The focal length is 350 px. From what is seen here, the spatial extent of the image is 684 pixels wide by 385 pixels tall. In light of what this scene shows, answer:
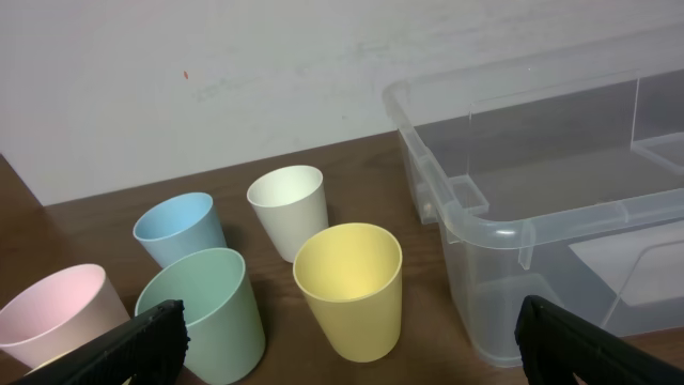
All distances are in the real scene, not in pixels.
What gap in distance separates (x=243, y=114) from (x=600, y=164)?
505 mm

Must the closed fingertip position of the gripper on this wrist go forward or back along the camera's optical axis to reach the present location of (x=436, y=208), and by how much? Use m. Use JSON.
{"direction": "forward", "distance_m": 0.098}

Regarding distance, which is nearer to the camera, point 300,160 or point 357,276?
point 357,276

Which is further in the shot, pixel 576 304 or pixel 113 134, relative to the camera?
pixel 113 134

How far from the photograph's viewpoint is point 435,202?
0.636 feet

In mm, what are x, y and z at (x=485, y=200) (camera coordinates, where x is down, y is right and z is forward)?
(8, 157, 385)

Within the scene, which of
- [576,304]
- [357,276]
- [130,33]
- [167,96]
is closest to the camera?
[576,304]

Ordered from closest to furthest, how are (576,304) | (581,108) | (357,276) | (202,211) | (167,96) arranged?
(576,304)
(357,276)
(202,211)
(581,108)
(167,96)

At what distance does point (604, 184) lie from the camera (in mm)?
372

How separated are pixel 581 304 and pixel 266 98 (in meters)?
0.496

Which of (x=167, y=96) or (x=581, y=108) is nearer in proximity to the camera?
(x=581, y=108)

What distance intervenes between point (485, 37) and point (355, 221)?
0.368m

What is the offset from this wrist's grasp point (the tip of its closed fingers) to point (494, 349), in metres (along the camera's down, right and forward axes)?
(0.067, 0.098, 0.128)

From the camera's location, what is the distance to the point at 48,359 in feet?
0.800

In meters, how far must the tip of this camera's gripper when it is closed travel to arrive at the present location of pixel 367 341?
0.159

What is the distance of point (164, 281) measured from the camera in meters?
0.263

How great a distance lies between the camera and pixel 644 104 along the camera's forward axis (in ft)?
1.324

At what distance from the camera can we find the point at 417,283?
311 mm

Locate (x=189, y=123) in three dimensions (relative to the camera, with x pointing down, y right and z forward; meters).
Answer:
(-0.115, -0.255, 0.571)

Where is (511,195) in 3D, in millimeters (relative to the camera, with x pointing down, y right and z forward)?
(2, 188, 388)

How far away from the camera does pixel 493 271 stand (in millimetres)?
188

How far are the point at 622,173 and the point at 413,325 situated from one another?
0.302 m

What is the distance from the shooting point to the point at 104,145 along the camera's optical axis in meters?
0.579

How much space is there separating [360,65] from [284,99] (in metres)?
0.133

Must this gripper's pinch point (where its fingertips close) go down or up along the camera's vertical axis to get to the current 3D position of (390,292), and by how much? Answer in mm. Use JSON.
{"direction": "down", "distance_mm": 29}

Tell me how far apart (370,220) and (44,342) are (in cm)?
29.7

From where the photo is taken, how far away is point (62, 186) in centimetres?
61.0
